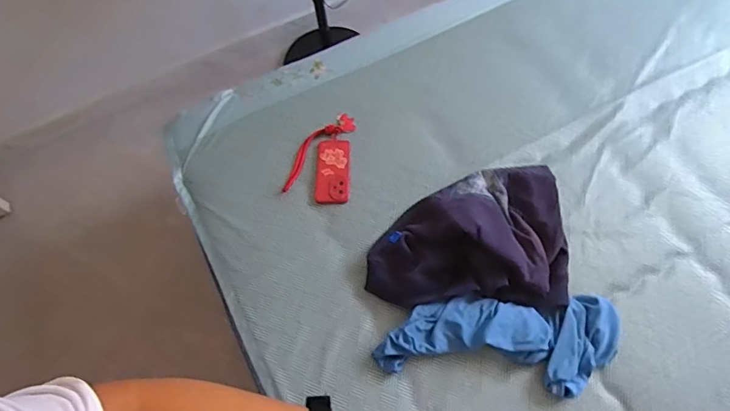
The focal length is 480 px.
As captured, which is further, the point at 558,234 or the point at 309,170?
the point at 309,170

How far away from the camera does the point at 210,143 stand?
1208mm

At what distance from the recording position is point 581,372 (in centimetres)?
91.2

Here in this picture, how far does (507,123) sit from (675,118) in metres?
0.399

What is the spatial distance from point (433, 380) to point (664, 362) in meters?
0.449

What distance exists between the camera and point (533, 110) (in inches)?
46.60

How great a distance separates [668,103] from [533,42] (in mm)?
359

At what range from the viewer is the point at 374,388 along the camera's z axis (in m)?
0.924

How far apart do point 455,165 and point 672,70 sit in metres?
0.615

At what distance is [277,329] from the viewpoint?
0.998 m

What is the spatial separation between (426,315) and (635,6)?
3.374ft

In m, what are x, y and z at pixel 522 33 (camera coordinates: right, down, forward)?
(0.414, -0.454, 1.272)

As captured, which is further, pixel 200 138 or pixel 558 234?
pixel 200 138

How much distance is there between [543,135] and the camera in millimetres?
1154

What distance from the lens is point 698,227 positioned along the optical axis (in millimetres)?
1035

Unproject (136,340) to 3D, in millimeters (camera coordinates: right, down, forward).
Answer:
(-669, 396, 1415)

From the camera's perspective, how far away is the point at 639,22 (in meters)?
1.278

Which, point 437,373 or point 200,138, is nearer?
point 437,373

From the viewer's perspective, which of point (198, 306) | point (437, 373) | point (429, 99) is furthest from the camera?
point (198, 306)

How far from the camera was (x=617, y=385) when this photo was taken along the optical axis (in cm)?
91.7

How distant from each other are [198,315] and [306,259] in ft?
1.920

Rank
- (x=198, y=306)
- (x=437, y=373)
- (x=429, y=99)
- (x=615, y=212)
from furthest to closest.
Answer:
(x=198, y=306) → (x=429, y=99) → (x=615, y=212) → (x=437, y=373)

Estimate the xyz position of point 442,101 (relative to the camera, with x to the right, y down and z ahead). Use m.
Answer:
(0.193, -0.259, 1.199)
